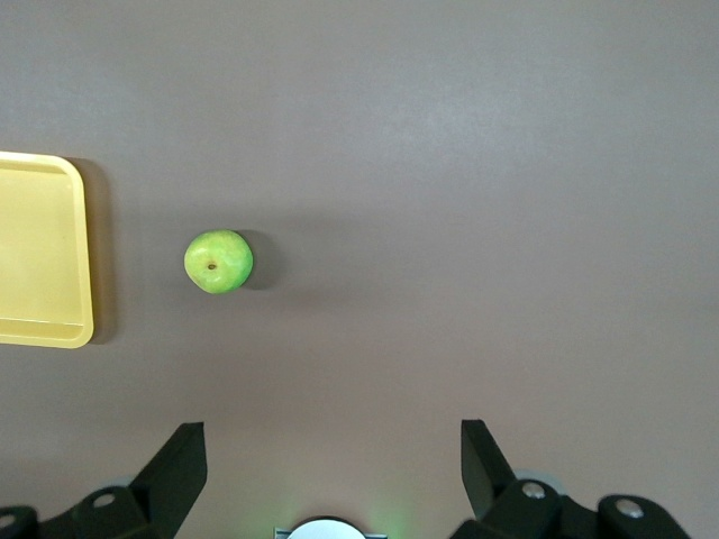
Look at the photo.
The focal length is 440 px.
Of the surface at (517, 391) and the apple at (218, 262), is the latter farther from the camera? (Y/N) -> N
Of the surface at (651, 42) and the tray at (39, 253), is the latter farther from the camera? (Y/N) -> Y
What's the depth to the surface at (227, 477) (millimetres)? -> 685
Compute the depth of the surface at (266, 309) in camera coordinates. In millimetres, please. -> 614
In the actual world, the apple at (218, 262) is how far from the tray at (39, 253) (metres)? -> 0.28
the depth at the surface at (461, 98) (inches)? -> 21
